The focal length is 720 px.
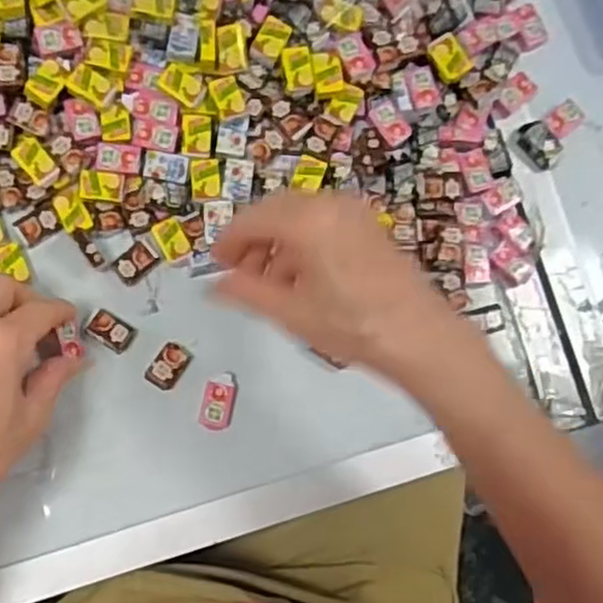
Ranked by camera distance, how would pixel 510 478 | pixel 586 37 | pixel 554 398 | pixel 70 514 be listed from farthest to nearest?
pixel 586 37, pixel 554 398, pixel 70 514, pixel 510 478

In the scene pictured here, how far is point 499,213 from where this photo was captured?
0.484m

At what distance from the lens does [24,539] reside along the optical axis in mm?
383

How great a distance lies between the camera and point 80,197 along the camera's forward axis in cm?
42.4

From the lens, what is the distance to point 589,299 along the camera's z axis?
48.4cm

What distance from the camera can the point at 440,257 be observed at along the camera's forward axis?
46.3 centimetres

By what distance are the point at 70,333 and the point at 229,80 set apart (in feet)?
0.582

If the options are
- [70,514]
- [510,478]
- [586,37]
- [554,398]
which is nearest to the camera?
[510,478]

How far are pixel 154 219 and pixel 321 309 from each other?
15.4cm

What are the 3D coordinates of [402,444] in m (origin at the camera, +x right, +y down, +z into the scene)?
(0.059, 0.087, 0.433)

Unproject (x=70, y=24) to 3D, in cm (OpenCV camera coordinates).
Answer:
(-13.7, -16.0, 43.2)

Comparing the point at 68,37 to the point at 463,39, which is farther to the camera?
the point at 463,39

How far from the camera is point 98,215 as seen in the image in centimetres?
42.9

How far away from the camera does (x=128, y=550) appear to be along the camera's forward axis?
1.316 feet

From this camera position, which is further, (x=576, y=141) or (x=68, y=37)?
(x=576, y=141)

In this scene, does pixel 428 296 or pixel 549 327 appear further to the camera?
pixel 549 327

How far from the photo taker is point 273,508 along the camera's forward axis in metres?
0.423

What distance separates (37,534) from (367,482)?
7.84 inches

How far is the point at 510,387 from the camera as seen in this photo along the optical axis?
323 millimetres

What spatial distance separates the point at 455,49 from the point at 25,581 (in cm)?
41.0

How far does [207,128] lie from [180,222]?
58 mm

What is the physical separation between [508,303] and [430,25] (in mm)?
179

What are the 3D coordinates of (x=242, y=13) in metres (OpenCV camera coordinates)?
(-0.039, -0.172, 0.466)
